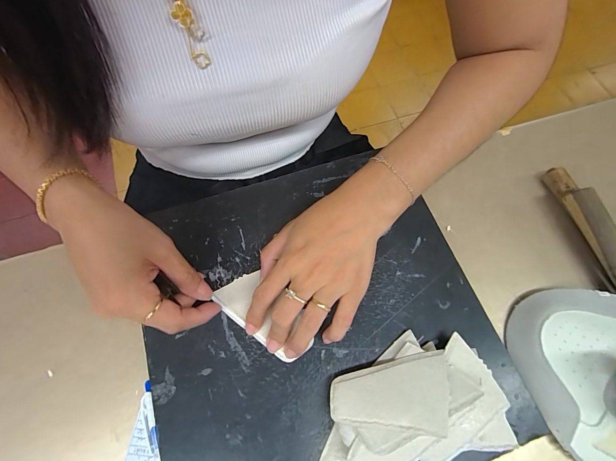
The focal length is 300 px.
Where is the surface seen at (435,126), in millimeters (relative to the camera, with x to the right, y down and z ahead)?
(109, -89, 254)

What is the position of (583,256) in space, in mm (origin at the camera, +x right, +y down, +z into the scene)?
(299, 28, 323)

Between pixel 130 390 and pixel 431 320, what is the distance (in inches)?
11.11

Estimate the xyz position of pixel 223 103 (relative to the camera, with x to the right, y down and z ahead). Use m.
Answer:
(-0.058, -0.087, 0.204)

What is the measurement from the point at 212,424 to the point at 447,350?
202 mm

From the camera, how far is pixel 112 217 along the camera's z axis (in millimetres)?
215

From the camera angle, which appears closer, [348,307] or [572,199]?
[348,307]

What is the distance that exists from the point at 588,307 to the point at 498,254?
83 mm

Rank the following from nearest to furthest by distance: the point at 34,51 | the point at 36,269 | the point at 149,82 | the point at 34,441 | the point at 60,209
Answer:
the point at 34,51
the point at 149,82
the point at 60,209
the point at 34,441
the point at 36,269

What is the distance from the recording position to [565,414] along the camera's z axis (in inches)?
9.83

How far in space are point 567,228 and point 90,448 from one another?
51.9cm

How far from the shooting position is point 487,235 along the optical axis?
0.330 meters

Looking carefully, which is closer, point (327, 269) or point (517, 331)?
point (327, 269)

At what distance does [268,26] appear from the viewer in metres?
0.178

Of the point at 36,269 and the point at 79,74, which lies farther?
the point at 36,269

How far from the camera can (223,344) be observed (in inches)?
10.44

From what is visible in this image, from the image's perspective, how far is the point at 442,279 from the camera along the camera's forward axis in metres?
0.290

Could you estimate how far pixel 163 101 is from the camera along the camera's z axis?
194 millimetres

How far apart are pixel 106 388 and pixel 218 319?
0.387 feet

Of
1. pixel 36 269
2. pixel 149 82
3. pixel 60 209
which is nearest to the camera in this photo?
pixel 149 82

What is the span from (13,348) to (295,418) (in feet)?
0.898

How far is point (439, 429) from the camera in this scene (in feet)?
0.692

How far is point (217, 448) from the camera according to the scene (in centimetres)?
23.6
